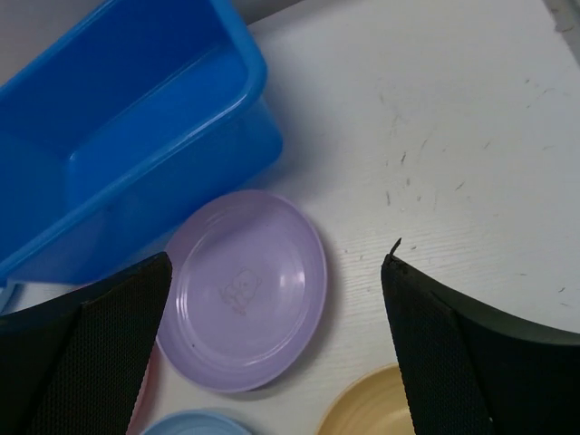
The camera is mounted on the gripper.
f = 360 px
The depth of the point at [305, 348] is 32.5 cm.
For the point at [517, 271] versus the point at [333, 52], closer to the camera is the point at [517, 271].
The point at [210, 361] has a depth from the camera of 35.8 cm.
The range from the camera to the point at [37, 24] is 51.0 cm.
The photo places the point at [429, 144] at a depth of 34.6 cm.
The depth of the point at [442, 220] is 31.6 cm.
